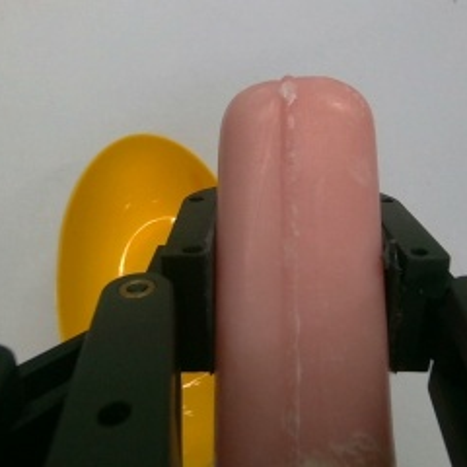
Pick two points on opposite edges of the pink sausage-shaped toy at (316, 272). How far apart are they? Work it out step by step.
Actual size ≈ 3.3 cm
Edges: (216, 272), (382, 272)
Size in the image = 382 - 216 = 166 px
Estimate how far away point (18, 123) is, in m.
0.232
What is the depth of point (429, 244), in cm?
8.2
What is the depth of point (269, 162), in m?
0.084
